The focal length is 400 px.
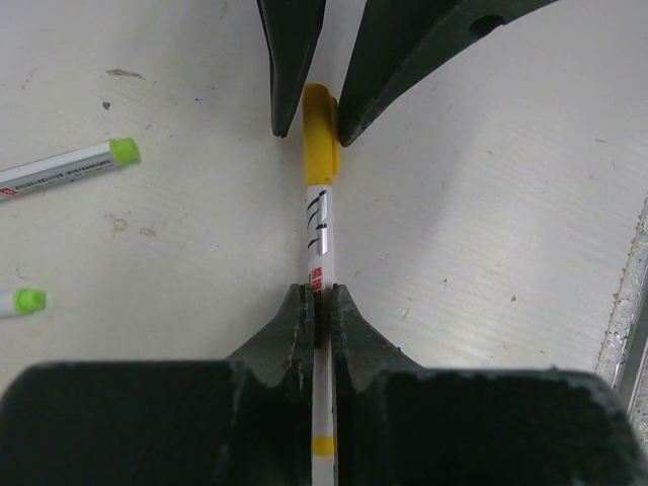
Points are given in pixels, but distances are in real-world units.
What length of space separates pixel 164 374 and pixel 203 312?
0.128 m

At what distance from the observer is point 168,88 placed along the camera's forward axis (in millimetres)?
172

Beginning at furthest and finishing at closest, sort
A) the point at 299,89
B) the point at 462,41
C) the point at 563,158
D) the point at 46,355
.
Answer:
the point at 563,158
the point at 46,355
the point at 299,89
the point at 462,41

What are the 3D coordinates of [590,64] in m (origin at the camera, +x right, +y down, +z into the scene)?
(0.123, -0.085, 0.182)

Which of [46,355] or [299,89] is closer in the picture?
[299,89]

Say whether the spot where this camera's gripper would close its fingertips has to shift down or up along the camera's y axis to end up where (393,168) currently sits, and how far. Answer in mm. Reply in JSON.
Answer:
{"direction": "up", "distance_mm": 51}

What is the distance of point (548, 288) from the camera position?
6.43 inches

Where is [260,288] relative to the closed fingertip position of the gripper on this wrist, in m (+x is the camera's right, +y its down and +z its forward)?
(-0.026, -0.002, 0.010)

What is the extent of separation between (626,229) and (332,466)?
6.61 inches

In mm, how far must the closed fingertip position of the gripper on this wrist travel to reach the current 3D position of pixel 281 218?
38

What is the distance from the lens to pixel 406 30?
0.107 meters

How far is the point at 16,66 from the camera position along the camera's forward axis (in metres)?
0.171

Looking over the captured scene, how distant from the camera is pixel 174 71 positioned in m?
0.174

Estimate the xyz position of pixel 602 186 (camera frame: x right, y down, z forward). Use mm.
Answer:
(122, -26, 172)

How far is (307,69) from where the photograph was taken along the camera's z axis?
0.120 metres

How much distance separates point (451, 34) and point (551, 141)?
101mm

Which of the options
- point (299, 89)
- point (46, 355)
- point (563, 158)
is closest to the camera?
point (299, 89)

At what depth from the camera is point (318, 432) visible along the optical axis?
3.39 inches

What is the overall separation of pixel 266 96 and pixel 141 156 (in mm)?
59

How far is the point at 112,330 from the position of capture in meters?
0.154

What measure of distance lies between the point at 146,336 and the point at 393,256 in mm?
103

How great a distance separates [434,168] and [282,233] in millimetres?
71

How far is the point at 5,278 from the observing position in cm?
15.6

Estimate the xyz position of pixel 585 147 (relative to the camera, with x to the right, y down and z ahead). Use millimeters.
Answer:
(116, -44, 175)

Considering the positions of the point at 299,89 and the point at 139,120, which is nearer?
the point at 299,89

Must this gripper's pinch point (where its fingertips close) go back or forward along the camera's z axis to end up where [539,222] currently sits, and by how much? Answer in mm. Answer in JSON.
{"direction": "forward", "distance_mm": 19}
